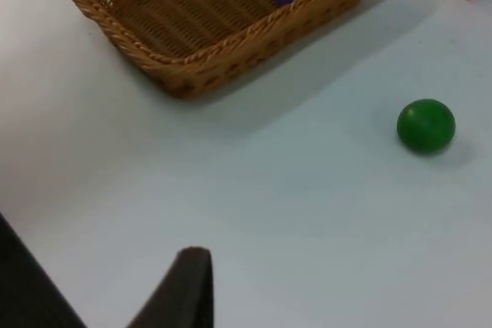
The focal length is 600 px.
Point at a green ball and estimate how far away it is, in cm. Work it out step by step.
Pixel: (425, 128)
Opposite edges: (426, 99), (426, 153)
Apparent size = 153 - 99 = 54 px
Actual size ≈ 4.3 cm
Distance from the camera = focal length · actual size / apparent size = 600 · 4.3 / 54 = 47.8 cm
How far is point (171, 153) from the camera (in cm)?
50.3
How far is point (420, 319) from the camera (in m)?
0.402
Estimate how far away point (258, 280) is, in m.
0.424
